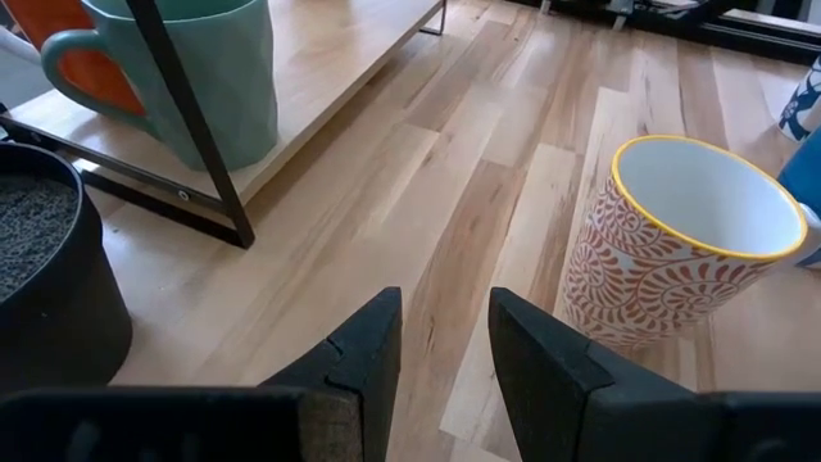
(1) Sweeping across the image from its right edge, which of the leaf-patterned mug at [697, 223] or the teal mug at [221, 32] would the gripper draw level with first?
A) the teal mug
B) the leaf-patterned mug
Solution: B)
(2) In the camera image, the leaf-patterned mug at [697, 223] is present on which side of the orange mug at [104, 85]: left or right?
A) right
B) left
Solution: A)
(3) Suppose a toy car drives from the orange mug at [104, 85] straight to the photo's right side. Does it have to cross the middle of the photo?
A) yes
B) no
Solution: A)
